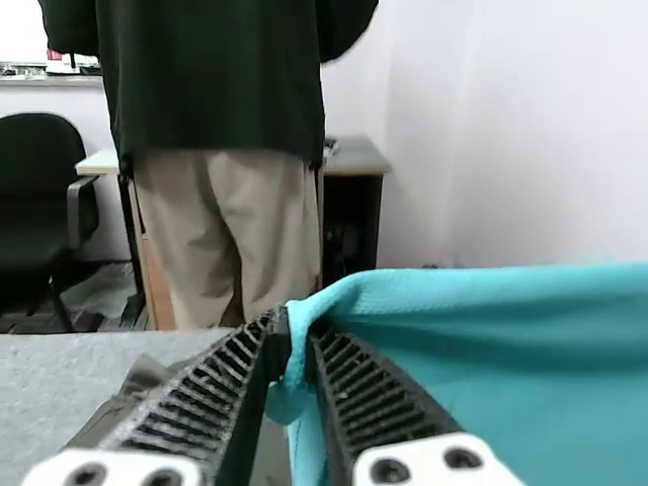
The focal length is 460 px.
pixel column 355, row 437 distance from lens (meters): 0.08
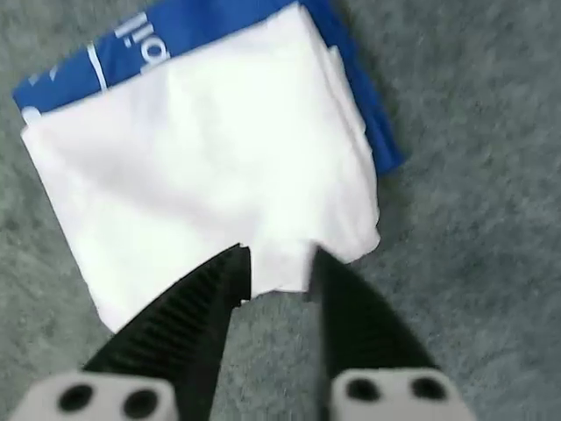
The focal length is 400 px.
the folded white shirt @ column 209, row 167 distance from lens (meters): 0.21
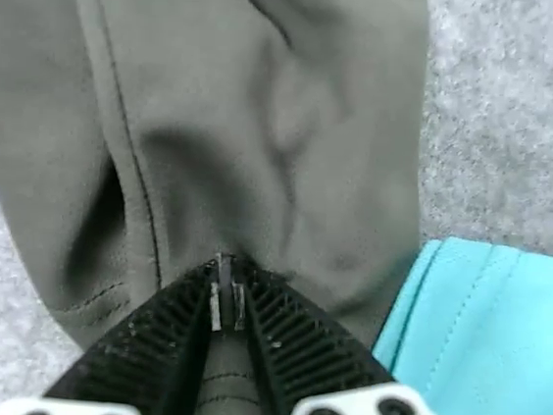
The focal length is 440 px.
the olive shirt @ column 243, row 115 distance from lens (meters): 0.13
